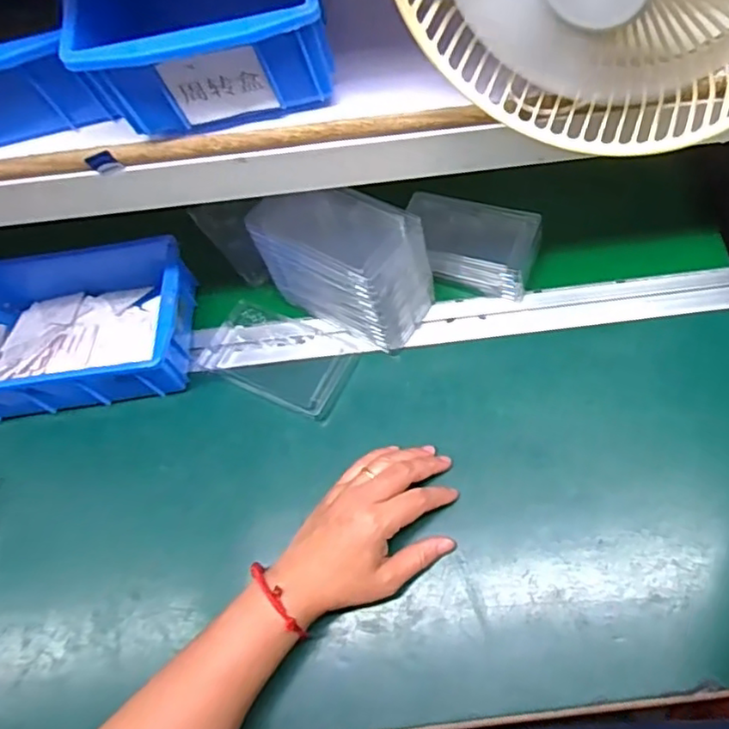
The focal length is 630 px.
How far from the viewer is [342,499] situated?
0.485 m

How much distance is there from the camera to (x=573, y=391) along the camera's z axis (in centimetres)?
52.1

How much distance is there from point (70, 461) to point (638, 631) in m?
0.482

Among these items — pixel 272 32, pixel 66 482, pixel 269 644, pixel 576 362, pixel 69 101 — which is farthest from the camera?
pixel 66 482

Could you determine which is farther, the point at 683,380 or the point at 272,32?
the point at 683,380

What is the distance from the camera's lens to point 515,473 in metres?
0.505

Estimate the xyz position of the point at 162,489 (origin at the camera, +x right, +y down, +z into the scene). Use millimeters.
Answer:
(-157, 103, 567)

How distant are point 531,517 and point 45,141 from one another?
41.9cm

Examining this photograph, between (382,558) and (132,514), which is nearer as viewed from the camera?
(382,558)

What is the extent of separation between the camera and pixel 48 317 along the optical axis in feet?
2.131

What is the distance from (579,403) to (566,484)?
0.234ft

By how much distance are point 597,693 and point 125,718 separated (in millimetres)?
311

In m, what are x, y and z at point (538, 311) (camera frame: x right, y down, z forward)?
(0.165, -0.049, 0.557)

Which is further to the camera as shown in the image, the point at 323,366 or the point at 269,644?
the point at 323,366

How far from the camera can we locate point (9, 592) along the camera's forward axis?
564mm

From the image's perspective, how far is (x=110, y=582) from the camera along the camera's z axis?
21.57 inches

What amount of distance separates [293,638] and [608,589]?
231 mm

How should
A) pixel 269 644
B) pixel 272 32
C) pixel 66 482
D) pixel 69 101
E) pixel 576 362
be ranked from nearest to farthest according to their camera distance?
pixel 272 32, pixel 69 101, pixel 269 644, pixel 576 362, pixel 66 482

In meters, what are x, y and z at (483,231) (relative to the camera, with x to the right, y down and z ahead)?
(0.117, -0.126, 0.577)

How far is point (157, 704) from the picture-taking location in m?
0.440

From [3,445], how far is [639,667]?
561 millimetres

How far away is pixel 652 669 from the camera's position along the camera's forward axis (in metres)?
0.425

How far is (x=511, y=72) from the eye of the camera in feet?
1.153
